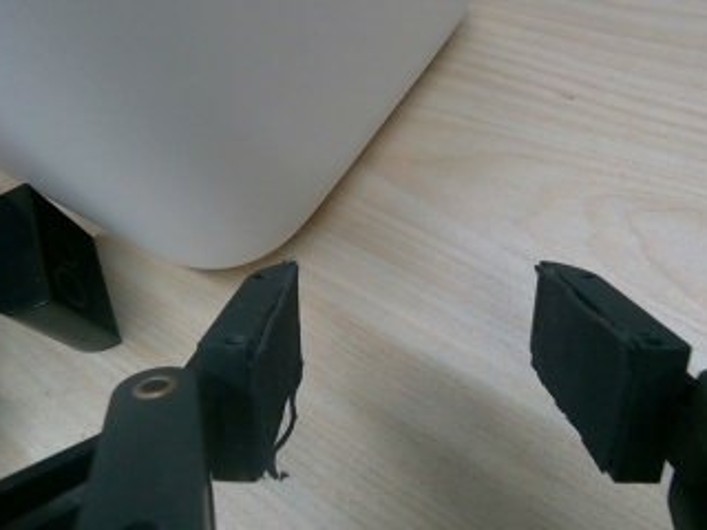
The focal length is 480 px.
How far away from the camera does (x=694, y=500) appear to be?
0.205 feet

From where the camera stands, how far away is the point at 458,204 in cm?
15.5

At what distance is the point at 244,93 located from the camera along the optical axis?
0.108 metres

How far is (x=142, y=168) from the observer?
0.358 ft

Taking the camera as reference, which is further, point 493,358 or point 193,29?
point 493,358

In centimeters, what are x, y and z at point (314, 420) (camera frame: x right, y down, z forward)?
(-1.0, 4.2, 13.0)

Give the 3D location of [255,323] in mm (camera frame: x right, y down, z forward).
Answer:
(-14, 8, 70)

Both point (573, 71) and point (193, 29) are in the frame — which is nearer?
point (193, 29)

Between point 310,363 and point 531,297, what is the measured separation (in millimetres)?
66

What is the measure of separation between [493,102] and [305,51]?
0.279ft

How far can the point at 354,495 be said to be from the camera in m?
0.120

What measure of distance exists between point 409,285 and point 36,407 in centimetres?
11.8

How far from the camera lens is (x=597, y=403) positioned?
74mm

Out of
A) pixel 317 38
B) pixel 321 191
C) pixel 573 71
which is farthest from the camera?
pixel 573 71

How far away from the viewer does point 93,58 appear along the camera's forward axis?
8.6 cm

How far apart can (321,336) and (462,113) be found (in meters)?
0.096

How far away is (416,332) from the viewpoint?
0.137 m

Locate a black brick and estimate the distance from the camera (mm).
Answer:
(40, 283), 129 mm
